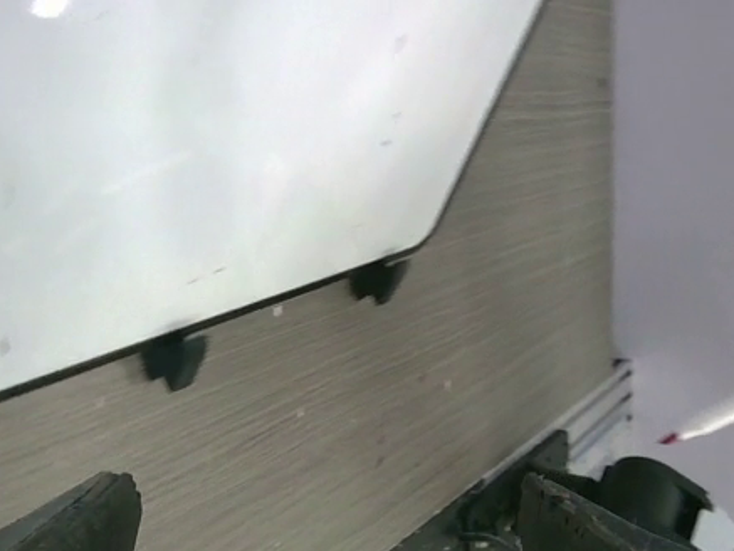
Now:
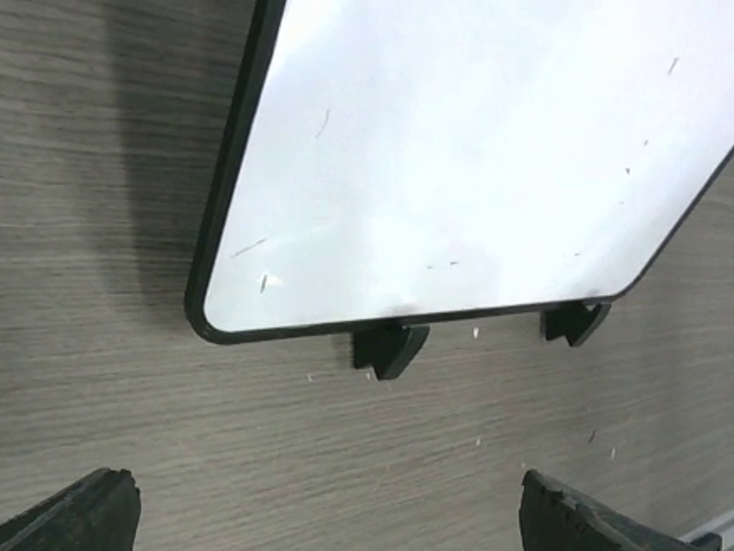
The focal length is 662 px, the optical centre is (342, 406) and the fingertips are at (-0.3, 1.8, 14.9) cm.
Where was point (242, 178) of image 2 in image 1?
out of view
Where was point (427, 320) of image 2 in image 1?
[208, 325]
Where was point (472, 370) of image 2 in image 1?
[281, 348]
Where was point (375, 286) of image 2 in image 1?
[136, 313]
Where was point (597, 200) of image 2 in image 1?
[361, 176]
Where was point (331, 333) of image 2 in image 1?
[106, 362]
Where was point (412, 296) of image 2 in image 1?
[182, 310]
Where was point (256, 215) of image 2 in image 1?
out of view
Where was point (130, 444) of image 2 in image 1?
out of view
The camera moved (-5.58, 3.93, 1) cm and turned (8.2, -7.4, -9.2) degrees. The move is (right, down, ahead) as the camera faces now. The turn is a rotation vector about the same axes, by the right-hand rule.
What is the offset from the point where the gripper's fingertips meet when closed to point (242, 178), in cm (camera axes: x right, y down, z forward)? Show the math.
Same point in image 1: out of view, so can't triangulate
Estimated depth ≈ 19.2 cm
Right of the camera = (x − centre x) × depth / focal length = (242 − 342) × 19.2 / 662 = -2.9 cm
Down from the camera = (y − centre y) × depth / focal length = (178 − 406) × 19.2 / 662 = -6.6 cm
From the fingertips = (right, down, depth) − fingertips = (-2.9, -6.6, 19.2) − (-0.3, 1.8, 14.9) = (-2.6, -8.4, 4.3) cm
Between the fingers? no
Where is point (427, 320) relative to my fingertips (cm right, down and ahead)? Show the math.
Same point in image 1: (208, 325)
Lens distortion: small
Without the rotation = (208, 325) rotated by (-8.2, 7.4, 9.2) degrees = (303, 407)
Shift in x = 303 − 427 = -124 px
Pixels from centre = 303 − 342 = -39 px
Depth = (focal length × move right − pixels from centre × move ahead) / shift = (662 × (-5.58) − (-39) × 1) / (-124) = (-3693.96 − (-39)) / (-124) = -3654.96 / (-124) = 29.5 cm
Right of the camera = (x − centre x) × depth / focal length = (427 − 342) × 29.5 / 662 = 3.8 cm
Down from the camera = (y − centre y) × depth / focal length = (320 − 406) × 29.5 / 662 = -3.8 cm
From the fingertips = (right, down, depth) − fingertips = (3.8, -3.8, 29.5) − (-0.3, 1.8, 14.9) = (4.1, -5.6, 14.6) cm
Between the fingers? no
